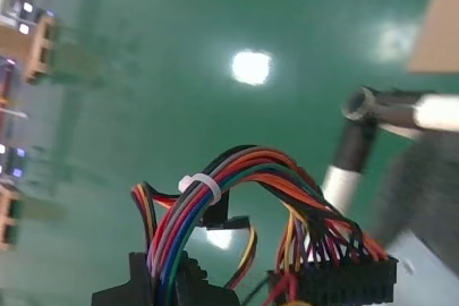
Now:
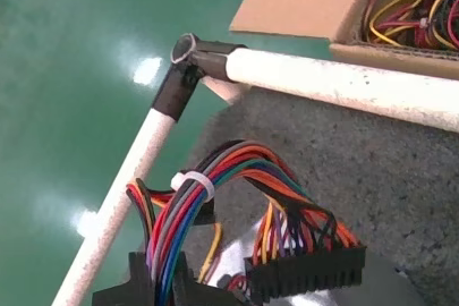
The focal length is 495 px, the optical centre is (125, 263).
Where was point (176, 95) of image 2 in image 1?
[358, 150]
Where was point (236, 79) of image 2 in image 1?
[425, 127]
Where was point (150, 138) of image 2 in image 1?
[336, 194]
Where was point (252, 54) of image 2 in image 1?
[442, 100]
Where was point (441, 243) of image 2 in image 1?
out of view
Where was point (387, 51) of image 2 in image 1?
out of view
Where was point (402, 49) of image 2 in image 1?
out of view
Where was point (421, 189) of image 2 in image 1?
out of view
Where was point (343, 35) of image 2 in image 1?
out of view
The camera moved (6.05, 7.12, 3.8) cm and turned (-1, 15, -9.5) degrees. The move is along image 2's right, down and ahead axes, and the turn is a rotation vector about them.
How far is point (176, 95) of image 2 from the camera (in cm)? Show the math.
In image 1: (358, 150)
Lens distortion: small
Corrected for the turn = (358, 150) rotated by (1, -15, 9.5) degrees = (230, 177)
Shift in y = 177 - 95 = 82 px
Pixels from centre = 177 - 263 = -86 px
Depth = (focal length · move down - pixels from centre · move ahead) / shift = (495 · 7.12 - (-86) · 3.8) / 82 = (3524.4 - (-326.8)) / 82 = 3851.2 / 82 = 47.0 cm
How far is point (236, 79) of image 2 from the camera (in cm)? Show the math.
In image 1: (425, 127)
Lens distortion: small
Corrected for the turn = (425, 127) rotated by (1, -15, 9.5) degrees = (286, 170)
Shift in y = 170 - 79 = 91 px
Pixels from centre = 170 - 263 = -93 px
Depth = (focal length · move down - pixels from centre · move ahead) / shift = (495 · 7.12 - (-93) · 3.8) / 91 = (3524.4 - (-353.4)) / 91 = 3877.8 / 91 = 42.6 cm
